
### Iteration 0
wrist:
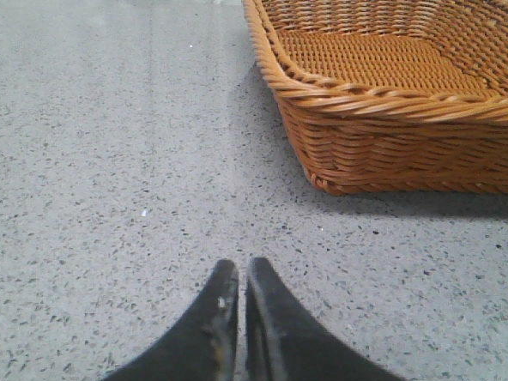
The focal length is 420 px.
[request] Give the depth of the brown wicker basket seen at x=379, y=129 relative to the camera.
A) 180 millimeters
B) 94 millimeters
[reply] A

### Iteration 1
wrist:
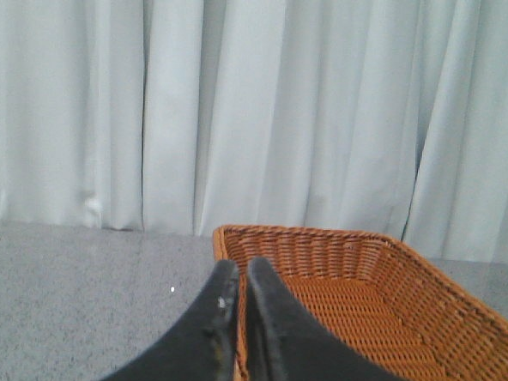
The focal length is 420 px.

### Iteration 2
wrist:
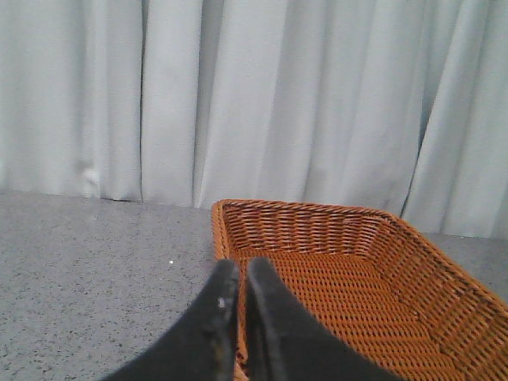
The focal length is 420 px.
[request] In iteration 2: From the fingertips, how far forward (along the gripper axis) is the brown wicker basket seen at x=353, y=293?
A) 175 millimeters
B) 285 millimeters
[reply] B
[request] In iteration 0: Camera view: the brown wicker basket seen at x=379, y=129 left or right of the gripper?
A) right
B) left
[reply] A
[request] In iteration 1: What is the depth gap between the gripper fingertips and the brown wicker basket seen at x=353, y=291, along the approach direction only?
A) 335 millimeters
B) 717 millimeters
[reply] A
